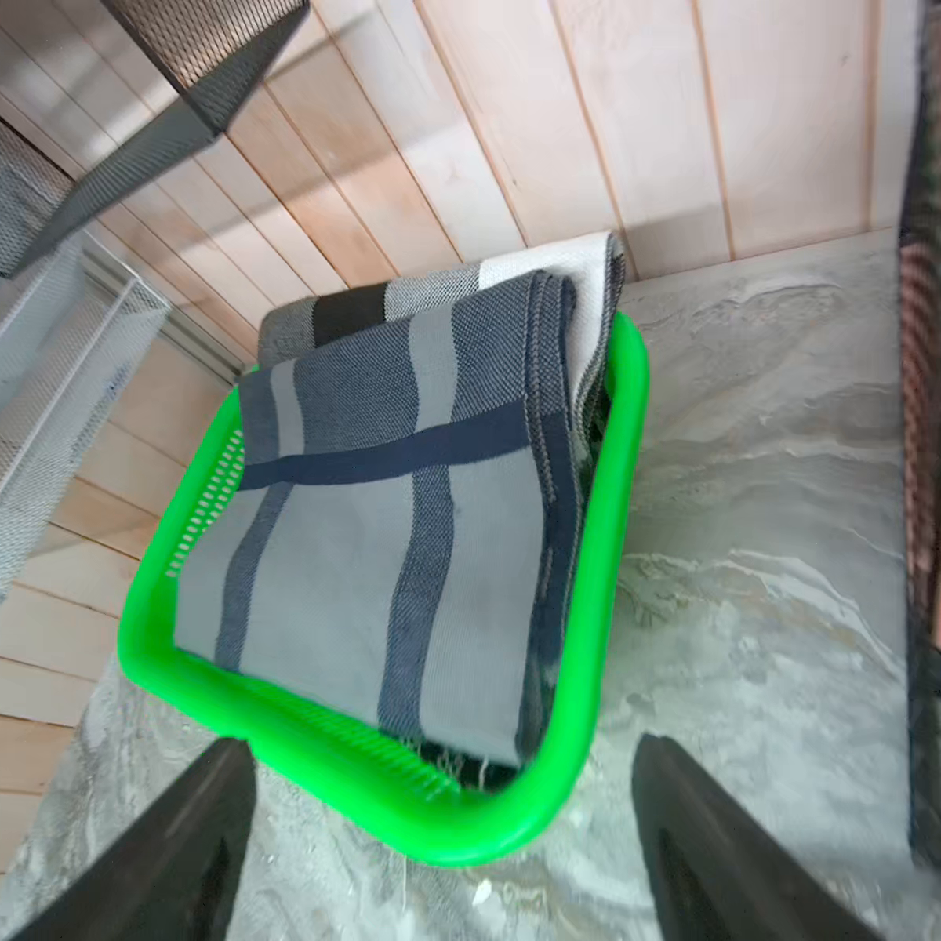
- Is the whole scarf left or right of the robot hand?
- left
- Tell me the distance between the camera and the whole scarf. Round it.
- roughly 12 inches
